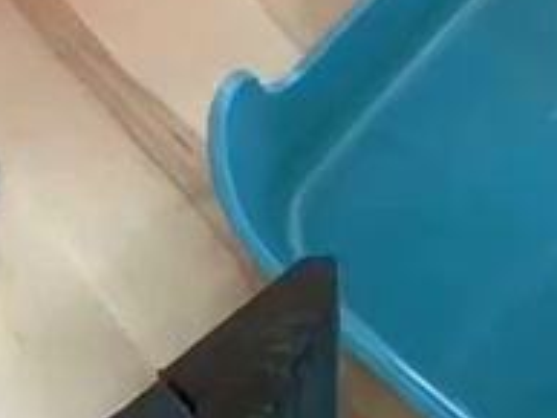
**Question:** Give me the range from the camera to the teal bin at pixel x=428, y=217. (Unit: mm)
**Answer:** around 263 mm

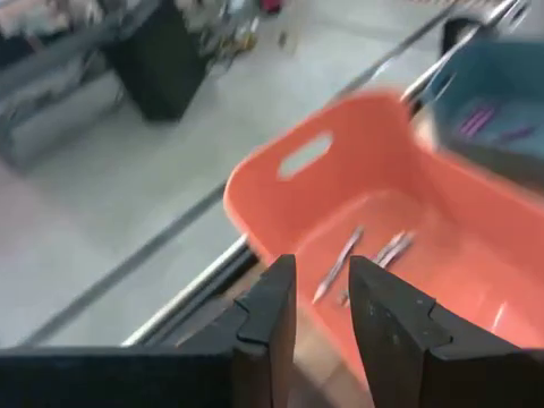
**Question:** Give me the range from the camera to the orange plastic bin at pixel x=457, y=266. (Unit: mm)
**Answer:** around 316 mm

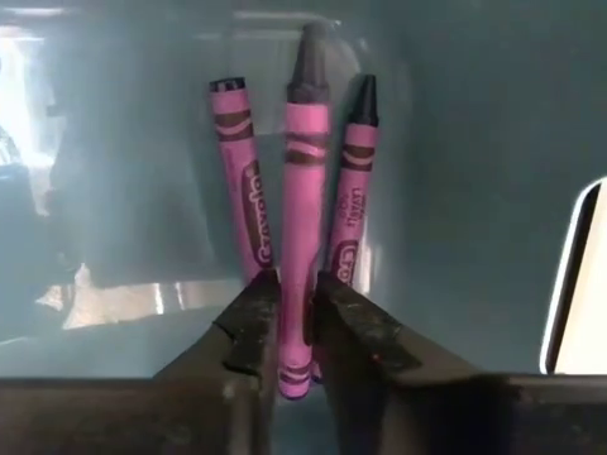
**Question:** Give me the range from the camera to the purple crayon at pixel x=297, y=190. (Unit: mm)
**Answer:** around 88 mm

